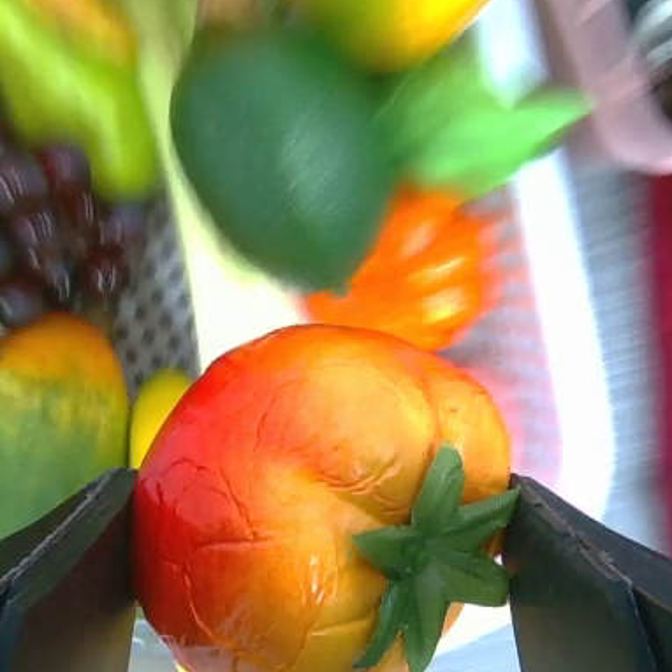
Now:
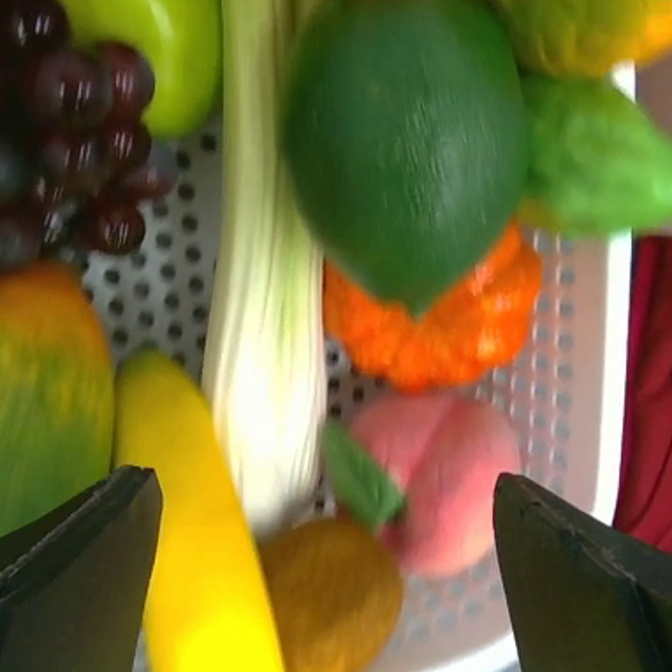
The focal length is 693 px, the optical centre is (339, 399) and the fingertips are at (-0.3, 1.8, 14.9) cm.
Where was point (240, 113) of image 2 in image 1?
[169, 167]
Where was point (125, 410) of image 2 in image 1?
[137, 413]
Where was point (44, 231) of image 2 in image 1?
[54, 288]
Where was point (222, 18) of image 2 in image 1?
[143, 102]
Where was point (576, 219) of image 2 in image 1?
[450, 177]
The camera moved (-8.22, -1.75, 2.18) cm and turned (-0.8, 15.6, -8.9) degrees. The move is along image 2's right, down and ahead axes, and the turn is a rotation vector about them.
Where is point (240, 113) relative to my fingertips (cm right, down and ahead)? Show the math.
In image 1: (169, 167)
Lens distortion: small
Without the rotation = (169, 167) rotated by (0.8, -15.6, 8.9) degrees = (-6, 89)
Parallax in x = -6 - 240 = -246 px
Pixels from centre = -6 - 339 = -345 px
Depth = (focal length × move right - pixels from centre × move ahead) / parallax = (693 × (-8.22) - (-345) × 2.18) / (-246) = (-5696.46 - (-752.1)) / (-246) = -4944.36 / (-246) = 20.1 cm
Right of the camera = (x - centre x) × depth / focal length = (240 - 339) × 20.1 / 693 = -2.9 cm
Down from the camera = (y - centre y) × depth / focal length = (113 - 399) × 20.1 / 693 = -8.3 cm
From the fingertips = (right, down, depth) - fingertips = (-2.9, -8.3, 20.1) - (-0.3, 1.8, 14.9) = (-2.6, -10.1, 5.2) cm
Between the fingers? no
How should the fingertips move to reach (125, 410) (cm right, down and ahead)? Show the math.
In image 1: (137, 413)
Lens distortion: small
Without the rotation = (137, 413) rotated by (0.8, -15.6, 8.9) degrees = (-90, 353)
Parallax in x = -90 - 125 = -215 px
Pixels from centre = -90 - 339 = -429 px
Depth = (focal length × move right - pixels from centre × move ahead) / parallax = (693 × (-8.22) - (-429) × 2.18) / (-215) = (-5696.46 - (-935.22)) / (-215) = -4761.24 / (-215) = 22.1 cm
Right of the camera = (x - centre x) × depth / focal length = (125 - 339) × 22.1 / 693 = -6.8 cm
Down from the camera = (y - centre y) × depth / focal length = (410 - 399) × 22.1 / 693 = 0.4 cm
From the fingertips = (right, down, depth) - fingertips = (-6.8, 0.4, 22.1) - (-0.3, 1.8, 14.9) = (-6.5, -1.4, 7.2) cm
Between the fingers? no
